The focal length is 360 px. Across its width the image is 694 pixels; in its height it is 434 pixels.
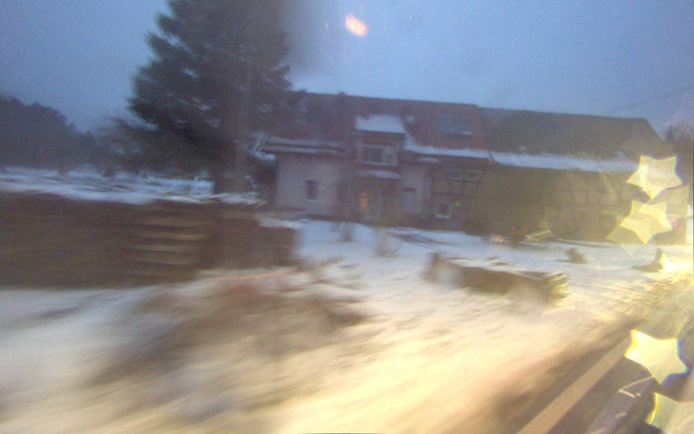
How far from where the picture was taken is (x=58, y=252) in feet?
21.6

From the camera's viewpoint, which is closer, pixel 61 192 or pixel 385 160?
pixel 61 192

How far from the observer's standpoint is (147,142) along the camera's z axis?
2183 centimetres

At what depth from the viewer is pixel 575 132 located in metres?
25.7

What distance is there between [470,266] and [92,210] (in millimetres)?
6996

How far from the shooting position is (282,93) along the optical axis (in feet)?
7.53

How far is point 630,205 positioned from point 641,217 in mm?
1062

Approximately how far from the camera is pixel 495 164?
2316 cm

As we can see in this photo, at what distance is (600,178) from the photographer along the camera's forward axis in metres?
23.1

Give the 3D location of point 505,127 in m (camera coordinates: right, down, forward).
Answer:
(11.71, -5.92, 25.76)

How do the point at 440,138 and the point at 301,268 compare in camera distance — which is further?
the point at 440,138

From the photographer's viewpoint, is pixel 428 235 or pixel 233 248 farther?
pixel 428 235

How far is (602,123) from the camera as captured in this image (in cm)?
2639

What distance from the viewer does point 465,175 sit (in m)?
23.2

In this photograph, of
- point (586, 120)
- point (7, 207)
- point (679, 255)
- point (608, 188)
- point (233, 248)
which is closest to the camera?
point (7, 207)

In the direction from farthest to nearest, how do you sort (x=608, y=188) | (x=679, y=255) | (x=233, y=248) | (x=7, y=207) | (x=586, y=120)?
1. (x=586, y=120)
2. (x=608, y=188)
3. (x=679, y=255)
4. (x=233, y=248)
5. (x=7, y=207)

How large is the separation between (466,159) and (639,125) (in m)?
14.7

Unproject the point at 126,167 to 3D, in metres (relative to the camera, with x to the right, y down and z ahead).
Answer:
(-12.97, -2.62, 21.55)

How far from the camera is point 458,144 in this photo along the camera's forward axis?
24.2 meters

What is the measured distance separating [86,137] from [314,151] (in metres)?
12.7

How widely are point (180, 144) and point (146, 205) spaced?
1398 cm

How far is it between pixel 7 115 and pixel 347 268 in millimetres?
13835

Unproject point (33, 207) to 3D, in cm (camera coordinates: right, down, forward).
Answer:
(-536, -9, 623)
